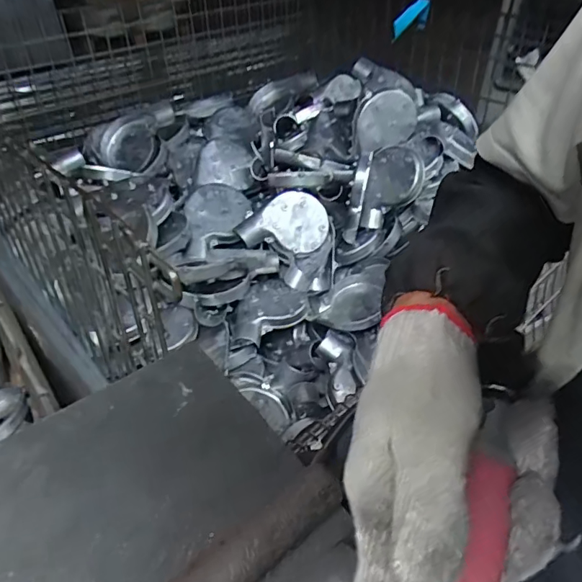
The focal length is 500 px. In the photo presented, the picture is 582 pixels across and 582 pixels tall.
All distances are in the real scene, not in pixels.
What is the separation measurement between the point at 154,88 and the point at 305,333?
30.44 inches

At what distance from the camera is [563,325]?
29.5cm

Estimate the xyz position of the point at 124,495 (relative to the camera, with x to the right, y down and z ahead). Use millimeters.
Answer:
(-125, 154, 376)

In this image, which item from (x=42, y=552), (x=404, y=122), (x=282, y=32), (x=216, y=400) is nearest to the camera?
(x=42, y=552)

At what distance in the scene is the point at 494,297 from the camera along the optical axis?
0.314 m

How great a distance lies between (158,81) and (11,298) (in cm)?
66.6

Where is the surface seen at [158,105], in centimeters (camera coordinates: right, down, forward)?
(-32.3, -45.1, 121.0)

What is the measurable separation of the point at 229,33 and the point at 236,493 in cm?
137.0

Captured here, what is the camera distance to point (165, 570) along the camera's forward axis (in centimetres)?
33.2

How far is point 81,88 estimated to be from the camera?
1259 mm

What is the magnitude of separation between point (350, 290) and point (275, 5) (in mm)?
932

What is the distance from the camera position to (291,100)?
4.507 feet

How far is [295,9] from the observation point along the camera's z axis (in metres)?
1.564

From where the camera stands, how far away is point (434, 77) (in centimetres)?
150.1

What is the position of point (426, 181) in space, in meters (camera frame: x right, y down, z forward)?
(0.307, -0.248, 1.132)

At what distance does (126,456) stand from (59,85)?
3.762ft

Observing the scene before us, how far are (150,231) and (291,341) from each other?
1.302ft

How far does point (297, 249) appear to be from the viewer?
110.4 cm

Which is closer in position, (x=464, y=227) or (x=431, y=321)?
(x=431, y=321)

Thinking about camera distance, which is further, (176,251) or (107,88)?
(107,88)

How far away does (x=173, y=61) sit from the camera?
1.330 meters

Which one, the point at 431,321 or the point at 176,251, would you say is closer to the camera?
the point at 431,321

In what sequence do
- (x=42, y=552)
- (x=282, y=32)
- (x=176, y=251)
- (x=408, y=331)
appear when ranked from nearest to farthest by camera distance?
(x=408, y=331) < (x=42, y=552) < (x=176, y=251) < (x=282, y=32)
